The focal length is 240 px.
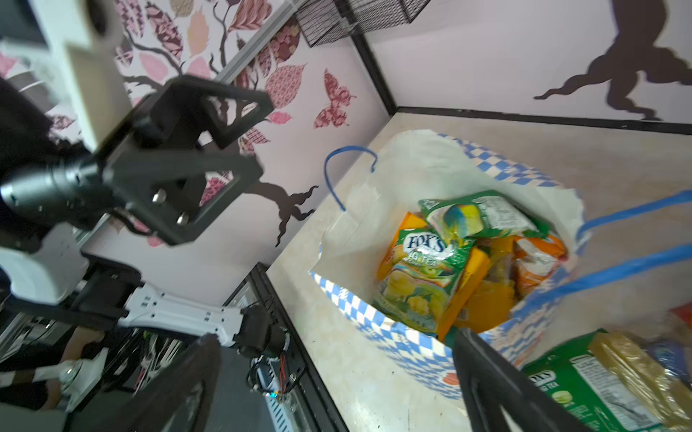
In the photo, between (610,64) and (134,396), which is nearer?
(134,396)

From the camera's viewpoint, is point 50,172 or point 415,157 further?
point 415,157

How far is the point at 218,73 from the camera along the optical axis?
60.7 cm

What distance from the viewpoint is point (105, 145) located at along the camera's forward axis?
0.535ft

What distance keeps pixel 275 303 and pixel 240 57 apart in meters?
0.61

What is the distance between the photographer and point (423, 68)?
0.70m

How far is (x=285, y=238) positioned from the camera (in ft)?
2.87

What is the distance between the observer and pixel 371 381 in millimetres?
448

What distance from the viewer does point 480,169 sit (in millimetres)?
275

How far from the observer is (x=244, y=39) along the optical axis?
61.6 centimetres

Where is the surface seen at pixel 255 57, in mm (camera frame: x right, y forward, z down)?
(-218, 646, -374)

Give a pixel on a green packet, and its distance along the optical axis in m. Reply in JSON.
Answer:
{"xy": [584, 381], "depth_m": 0.290}

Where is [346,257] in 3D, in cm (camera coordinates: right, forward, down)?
(1.5, 39.3, 7.6)

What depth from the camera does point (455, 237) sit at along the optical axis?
345 millimetres

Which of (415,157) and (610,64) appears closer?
(415,157)

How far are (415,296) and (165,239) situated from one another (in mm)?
301

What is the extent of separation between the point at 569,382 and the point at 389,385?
251 millimetres

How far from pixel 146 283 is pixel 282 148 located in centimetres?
47.8
